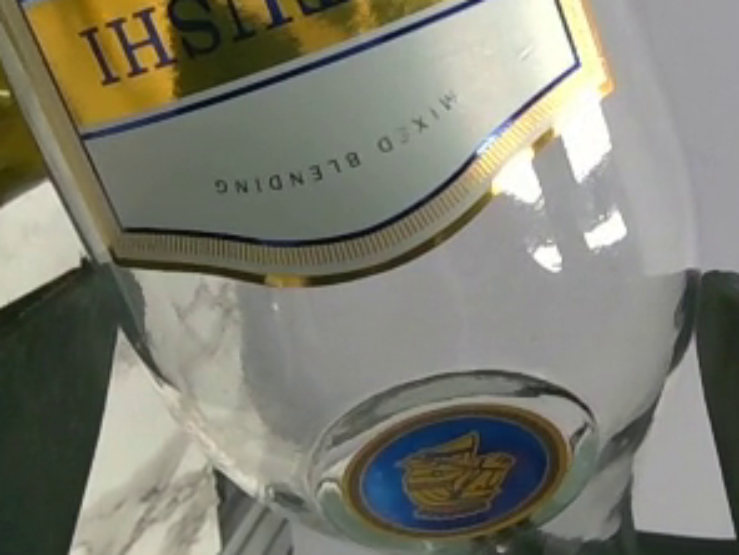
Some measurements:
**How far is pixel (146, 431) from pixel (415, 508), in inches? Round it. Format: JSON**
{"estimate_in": 13}

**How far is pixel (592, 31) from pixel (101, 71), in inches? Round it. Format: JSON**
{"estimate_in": 2}

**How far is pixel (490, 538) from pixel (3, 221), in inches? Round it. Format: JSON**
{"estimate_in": 10}

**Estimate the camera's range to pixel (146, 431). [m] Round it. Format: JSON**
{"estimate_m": 0.45}

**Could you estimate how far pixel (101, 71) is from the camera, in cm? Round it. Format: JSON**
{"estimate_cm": 11}

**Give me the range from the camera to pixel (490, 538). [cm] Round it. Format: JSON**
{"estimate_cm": 14}

